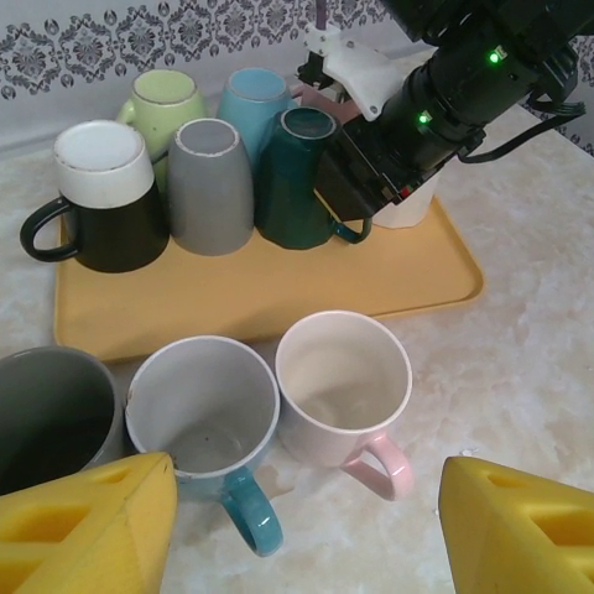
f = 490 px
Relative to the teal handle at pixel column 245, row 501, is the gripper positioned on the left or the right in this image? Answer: Right.
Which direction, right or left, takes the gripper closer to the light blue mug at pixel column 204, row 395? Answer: Left.
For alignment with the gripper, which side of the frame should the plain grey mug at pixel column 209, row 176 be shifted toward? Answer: Right.
